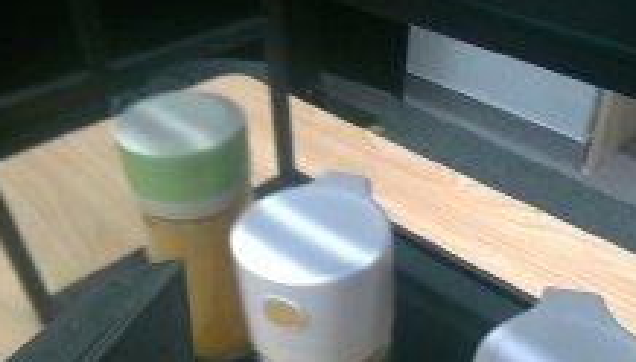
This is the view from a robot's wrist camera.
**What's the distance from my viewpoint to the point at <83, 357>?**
7.2 cm

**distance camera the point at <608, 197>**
156.8 cm

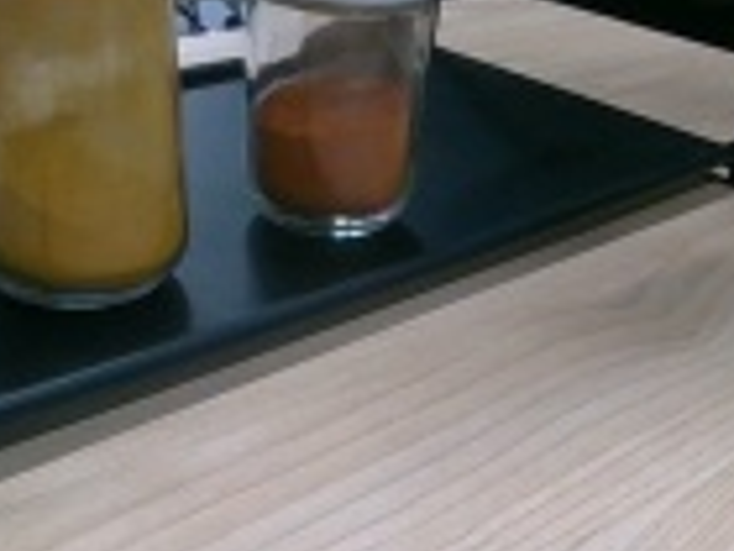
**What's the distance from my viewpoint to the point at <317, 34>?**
39.9 cm

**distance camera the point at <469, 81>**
65.3 cm

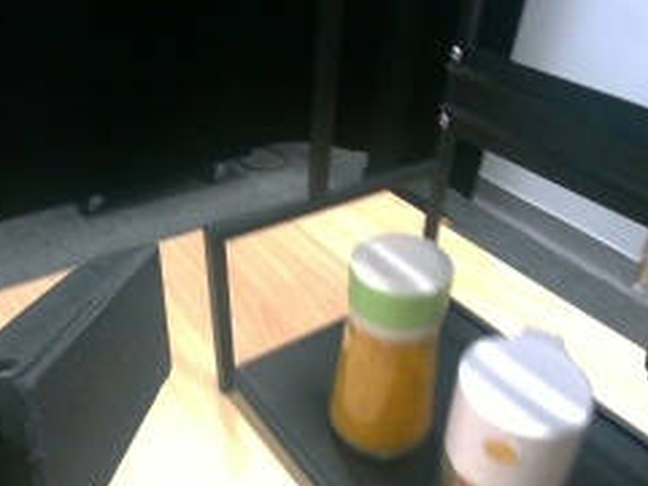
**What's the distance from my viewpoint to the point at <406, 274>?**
31.6 cm

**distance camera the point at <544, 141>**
35.0 cm

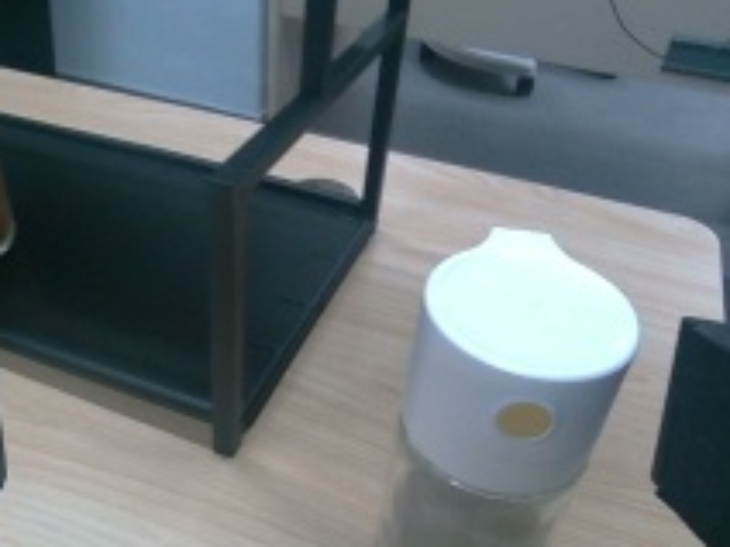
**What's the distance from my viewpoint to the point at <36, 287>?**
39.9 cm

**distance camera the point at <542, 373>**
20.7 cm

